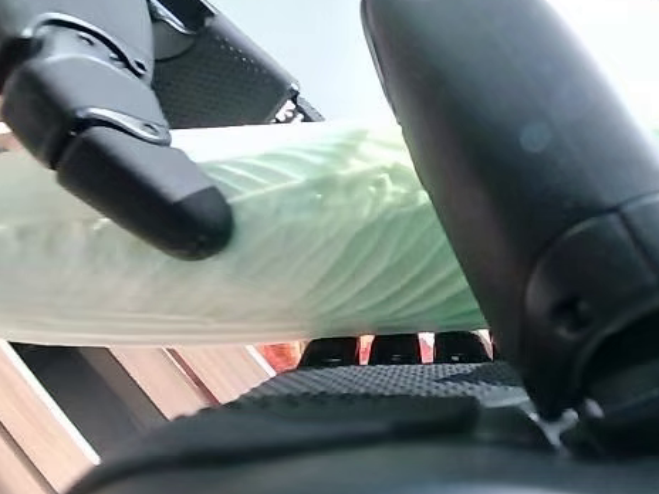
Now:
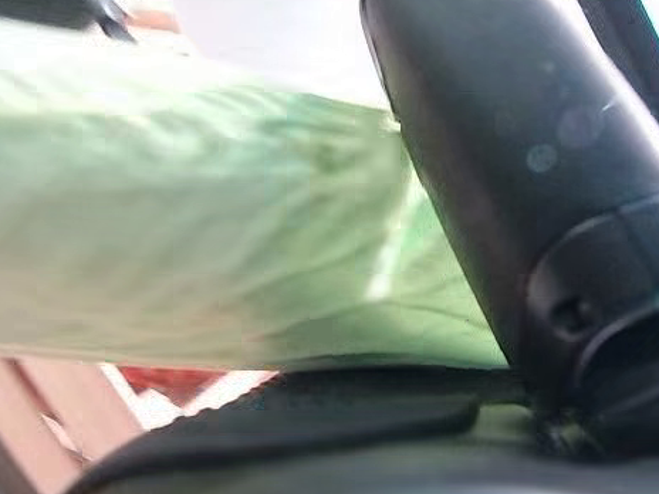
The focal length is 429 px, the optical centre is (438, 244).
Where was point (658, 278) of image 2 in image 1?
on the gripper
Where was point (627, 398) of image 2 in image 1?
on the gripper
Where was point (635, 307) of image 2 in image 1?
on the gripper
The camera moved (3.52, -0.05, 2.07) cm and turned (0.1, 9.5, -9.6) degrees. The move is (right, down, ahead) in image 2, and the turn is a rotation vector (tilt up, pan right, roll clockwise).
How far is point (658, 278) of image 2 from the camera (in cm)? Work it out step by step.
In image 1: it moves with the camera, so can't triangulate
Depth by eye ≈ 5.5 cm
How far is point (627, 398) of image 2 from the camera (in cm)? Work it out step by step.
In image 1: it moves with the camera, so can't triangulate
Depth by eye ≈ 5.7 cm
